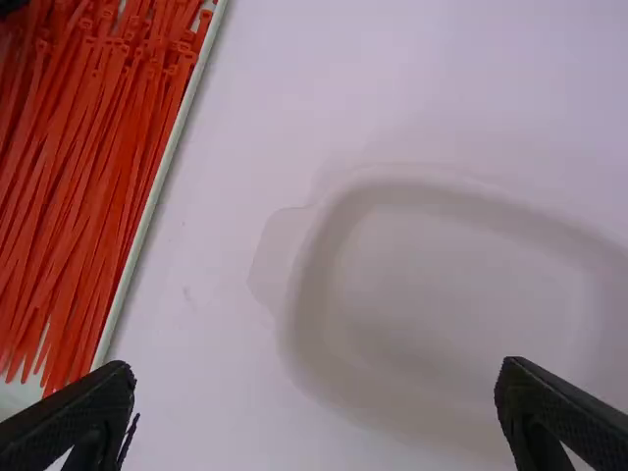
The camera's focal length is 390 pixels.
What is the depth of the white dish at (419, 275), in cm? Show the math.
Real size ~ 15.6 cm
Opposite edges: (400, 438), (490, 187)
Size in pixels = sqrt((490 - 400)**2 + (438 - 187)**2) = 267 px
Distance = focal length * real size / size in pixels = 390 * 15.6 / 267 = 22.8 cm
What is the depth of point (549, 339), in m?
0.224
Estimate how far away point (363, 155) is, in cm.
26.0
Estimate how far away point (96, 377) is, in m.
0.081
